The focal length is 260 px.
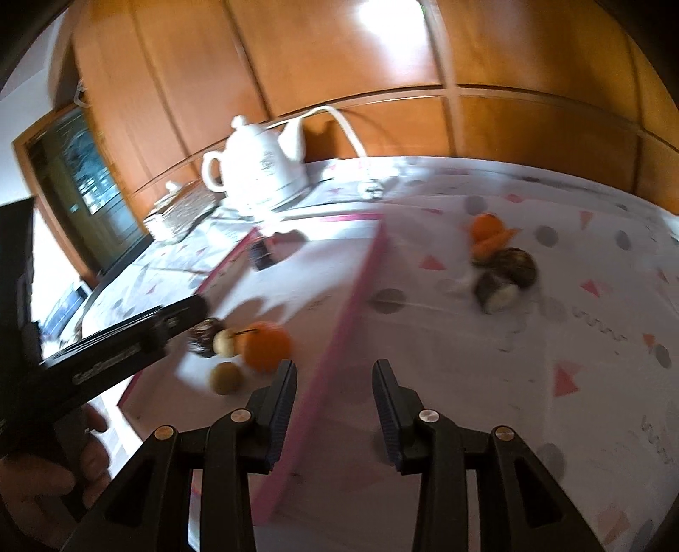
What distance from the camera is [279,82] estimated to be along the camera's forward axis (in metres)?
0.39

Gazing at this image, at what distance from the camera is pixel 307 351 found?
203 millimetres

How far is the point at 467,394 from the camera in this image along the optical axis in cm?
14.5

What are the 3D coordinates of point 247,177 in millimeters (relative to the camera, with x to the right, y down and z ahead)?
(-146, -200, 392)

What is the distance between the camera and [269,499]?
0.399 feet

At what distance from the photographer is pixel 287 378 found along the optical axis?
0.331 feet

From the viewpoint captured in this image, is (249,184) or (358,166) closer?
(249,184)

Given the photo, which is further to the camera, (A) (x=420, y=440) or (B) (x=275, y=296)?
(B) (x=275, y=296)

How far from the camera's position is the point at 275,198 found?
423 millimetres

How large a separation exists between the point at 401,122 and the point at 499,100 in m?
0.18

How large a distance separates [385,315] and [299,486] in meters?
0.14

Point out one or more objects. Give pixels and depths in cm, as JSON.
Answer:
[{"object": "table", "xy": [531, 365], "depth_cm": 14.3}, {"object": "orange wedge", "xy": [495, 244], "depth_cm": 20.9}]

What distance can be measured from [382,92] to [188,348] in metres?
0.49

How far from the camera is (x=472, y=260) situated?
22.4 cm

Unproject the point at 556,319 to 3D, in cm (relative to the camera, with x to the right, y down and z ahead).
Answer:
(18.8, 2.0, 15.9)

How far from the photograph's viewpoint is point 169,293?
1.184ft

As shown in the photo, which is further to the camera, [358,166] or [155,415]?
[358,166]

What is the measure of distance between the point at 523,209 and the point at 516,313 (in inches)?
6.19
